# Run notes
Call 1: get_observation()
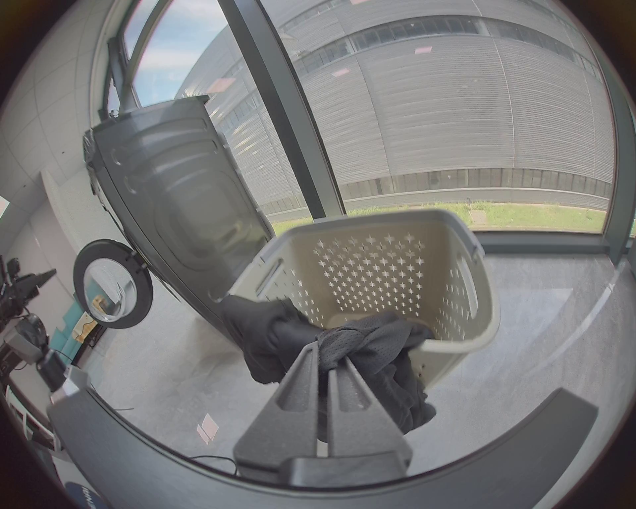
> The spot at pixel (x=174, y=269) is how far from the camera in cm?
37.4
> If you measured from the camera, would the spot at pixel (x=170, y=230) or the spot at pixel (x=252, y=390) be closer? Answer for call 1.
spot at pixel (x=170, y=230)
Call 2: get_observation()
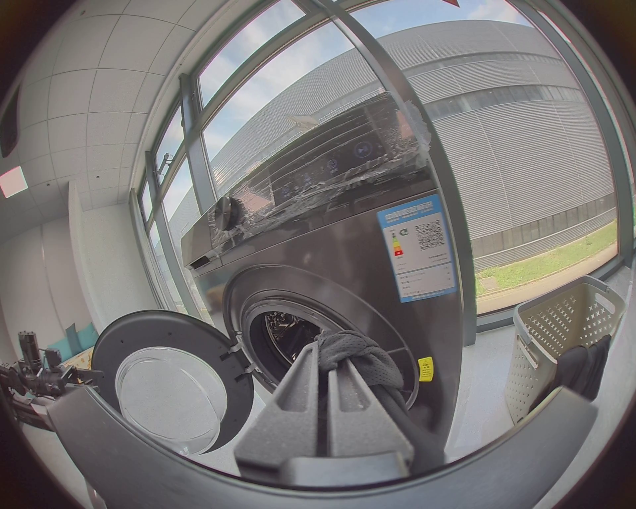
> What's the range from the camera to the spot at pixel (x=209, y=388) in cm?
33.1
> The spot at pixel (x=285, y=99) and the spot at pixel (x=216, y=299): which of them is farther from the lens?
spot at pixel (x=285, y=99)
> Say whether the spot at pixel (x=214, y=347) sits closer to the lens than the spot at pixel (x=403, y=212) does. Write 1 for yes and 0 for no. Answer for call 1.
0
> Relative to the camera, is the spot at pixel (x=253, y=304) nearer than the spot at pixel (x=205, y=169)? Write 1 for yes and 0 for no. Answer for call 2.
1
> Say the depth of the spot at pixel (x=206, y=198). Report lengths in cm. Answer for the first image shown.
45.3
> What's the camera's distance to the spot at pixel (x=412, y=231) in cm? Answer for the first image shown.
31.5
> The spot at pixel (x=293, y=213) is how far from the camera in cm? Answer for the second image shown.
21.9
